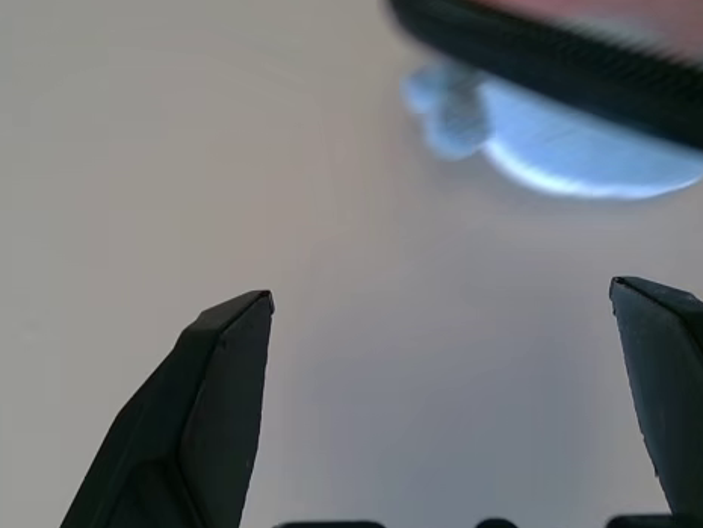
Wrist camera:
Measured in 3D, the distance from pixel column 136, row 441 to pixel column 268, row 139 is 18.6 cm.
Measured in 3D, the distance from pixel column 292, row 307 to pixel column 682, row 434 is 15.1 cm.
Measured in 3D, the distance from pixel column 157, row 15 to pixel column 37, row 419 is 18.8 cm.
In this image, the depth of pixel column 37, row 419 is roughly 23.3 cm.
